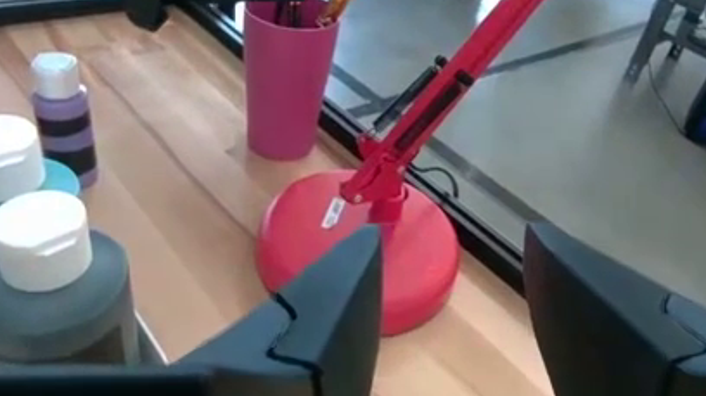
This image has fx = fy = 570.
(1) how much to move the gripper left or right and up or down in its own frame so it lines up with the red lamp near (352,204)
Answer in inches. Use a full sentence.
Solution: Aligning the claw with the red lamp near (352,204) in gripper coordinates takes 2.0 inches left and 4.4 inches down.
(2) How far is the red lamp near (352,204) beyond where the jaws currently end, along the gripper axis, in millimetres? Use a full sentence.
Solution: Ignoring sideways offset, the red lamp near (352,204) is ahead of the fingertips along the tool axis by 251 millimetres.
